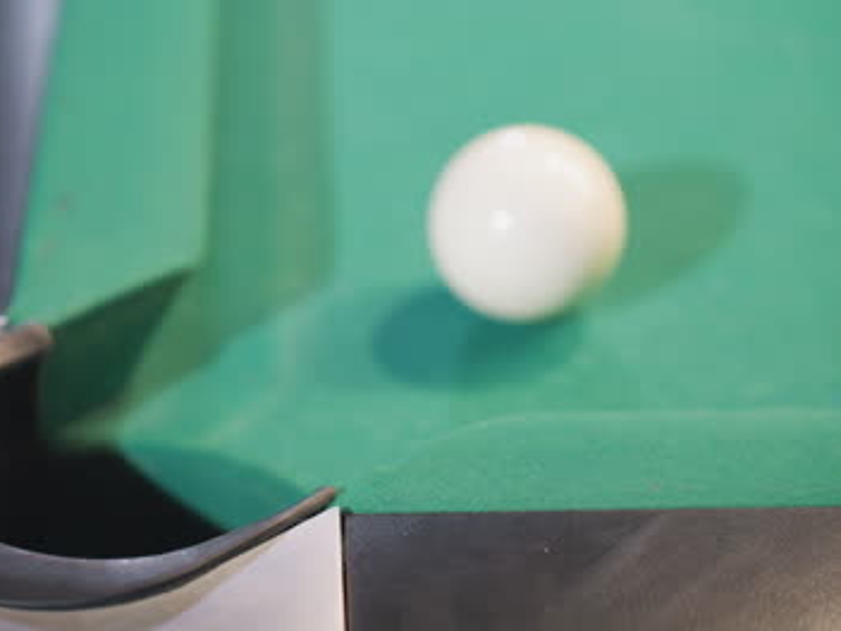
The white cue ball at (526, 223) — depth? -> ~47 cm
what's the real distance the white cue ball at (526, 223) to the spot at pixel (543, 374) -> ~4 cm
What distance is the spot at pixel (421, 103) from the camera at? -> ~55 cm
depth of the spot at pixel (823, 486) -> ~39 cm
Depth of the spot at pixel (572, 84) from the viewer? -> ~56 cm
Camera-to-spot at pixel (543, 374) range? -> ~47 cm
